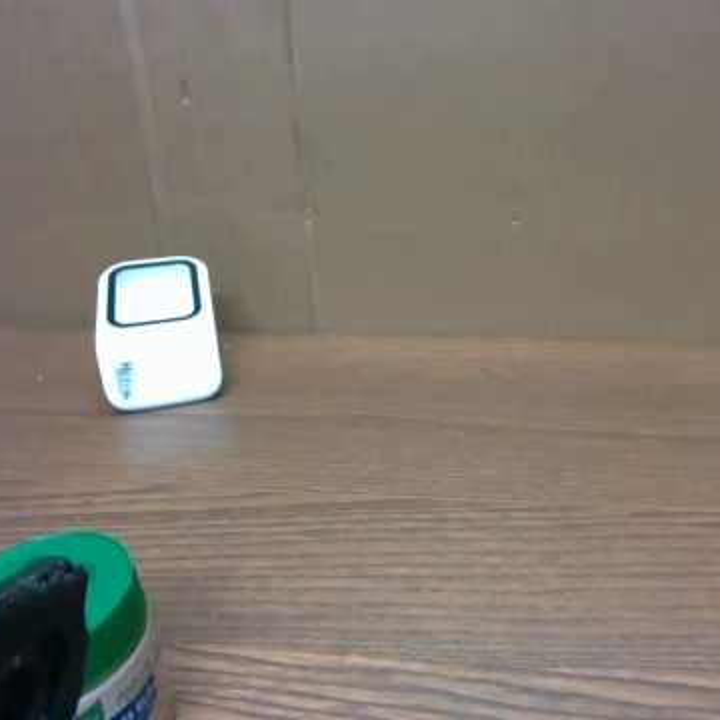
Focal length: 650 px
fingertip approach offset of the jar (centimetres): 9
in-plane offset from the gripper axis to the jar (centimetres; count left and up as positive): 11, -13
